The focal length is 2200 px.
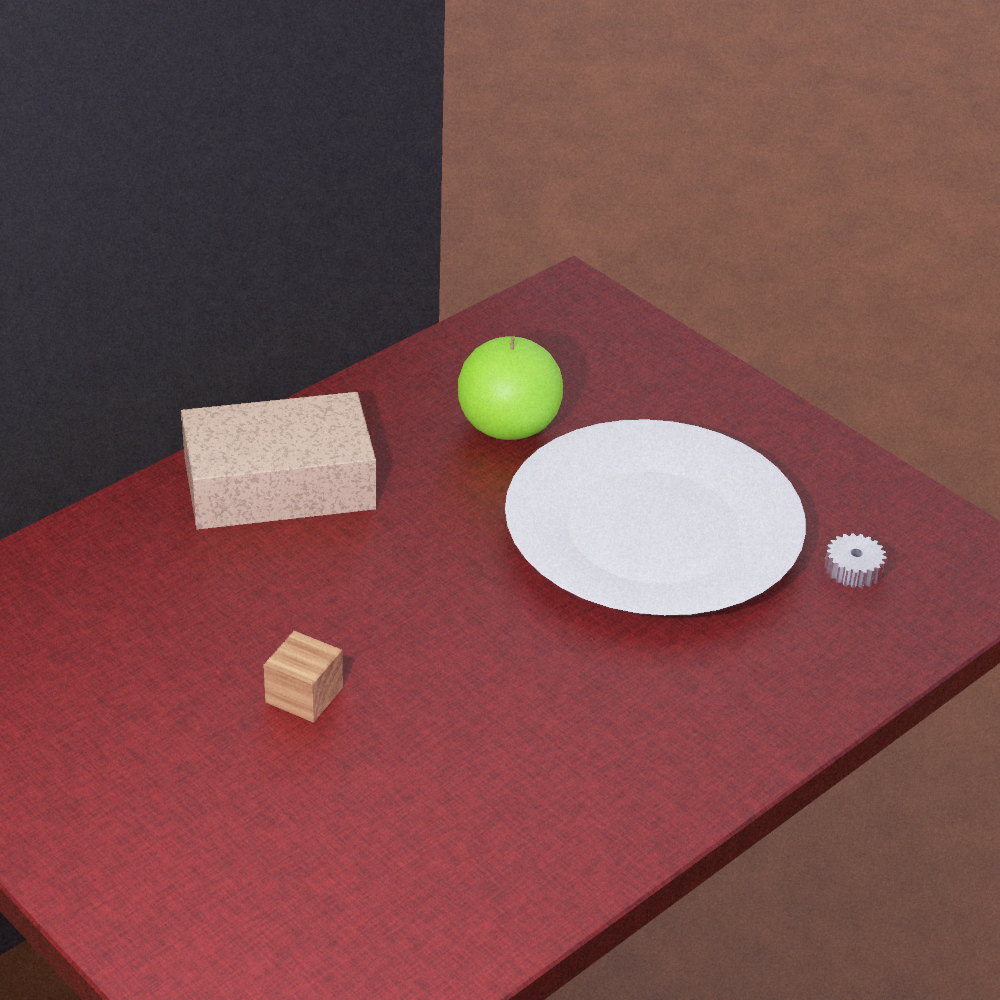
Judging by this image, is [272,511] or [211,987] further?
[272,511]

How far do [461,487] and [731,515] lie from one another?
19.7cm

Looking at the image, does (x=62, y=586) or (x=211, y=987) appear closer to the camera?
(x=211, y=987)

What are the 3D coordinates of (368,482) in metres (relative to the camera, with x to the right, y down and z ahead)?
(-0.094, -0.012, 1.569)

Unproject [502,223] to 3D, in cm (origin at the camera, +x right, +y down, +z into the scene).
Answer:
(0.4, -38.7, 308.6)

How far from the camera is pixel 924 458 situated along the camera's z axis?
271.4cm

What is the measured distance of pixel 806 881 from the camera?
2192mm

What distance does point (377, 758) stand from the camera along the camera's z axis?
140.1cm

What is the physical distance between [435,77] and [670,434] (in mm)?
440

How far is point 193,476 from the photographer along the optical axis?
5.039ft

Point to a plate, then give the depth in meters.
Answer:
(655, 517), 1.585 meters

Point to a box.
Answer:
(278, 460)

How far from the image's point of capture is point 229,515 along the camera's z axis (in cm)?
156.1

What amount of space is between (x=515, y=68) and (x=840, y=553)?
6.622ft

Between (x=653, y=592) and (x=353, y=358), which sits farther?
(x=353, y=358)

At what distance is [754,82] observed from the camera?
134.41 inches

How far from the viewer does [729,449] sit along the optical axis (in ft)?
5.348

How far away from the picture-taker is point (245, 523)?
1.569 meters

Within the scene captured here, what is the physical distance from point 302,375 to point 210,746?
0.624m
